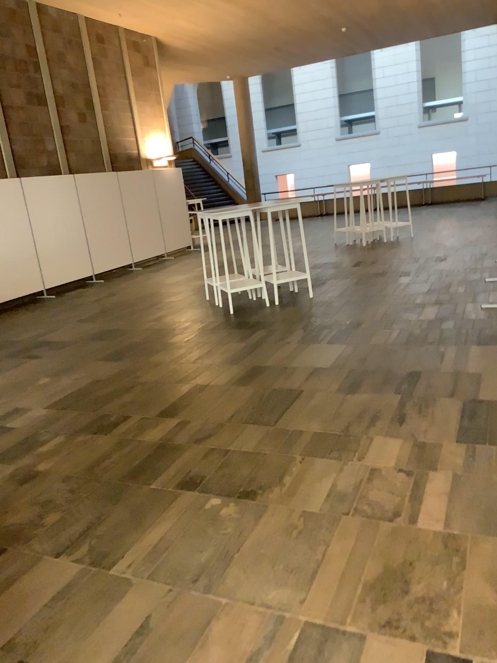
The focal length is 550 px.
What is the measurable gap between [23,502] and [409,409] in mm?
2248

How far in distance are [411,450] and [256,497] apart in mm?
870

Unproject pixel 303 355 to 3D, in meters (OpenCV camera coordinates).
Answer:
(0.46, 0.26, 4.61)

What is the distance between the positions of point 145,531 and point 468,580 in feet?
4.44

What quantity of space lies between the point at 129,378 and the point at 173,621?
2.71 meters

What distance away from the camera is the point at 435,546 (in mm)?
2166

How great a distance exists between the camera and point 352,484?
265cm

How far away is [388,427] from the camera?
10.4 ft

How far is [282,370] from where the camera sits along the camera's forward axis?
430cm

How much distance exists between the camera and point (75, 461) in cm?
321

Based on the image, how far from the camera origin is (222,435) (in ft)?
10.9

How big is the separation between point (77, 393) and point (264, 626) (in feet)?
9.25

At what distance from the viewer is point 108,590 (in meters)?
2.14

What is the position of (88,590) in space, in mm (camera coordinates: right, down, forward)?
(-623, 1040, 2150)

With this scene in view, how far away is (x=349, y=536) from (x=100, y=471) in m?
1.46

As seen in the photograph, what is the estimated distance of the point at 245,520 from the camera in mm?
2473

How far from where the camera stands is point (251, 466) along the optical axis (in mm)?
2934

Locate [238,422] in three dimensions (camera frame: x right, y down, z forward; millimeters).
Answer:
(-58, 619, 3482)
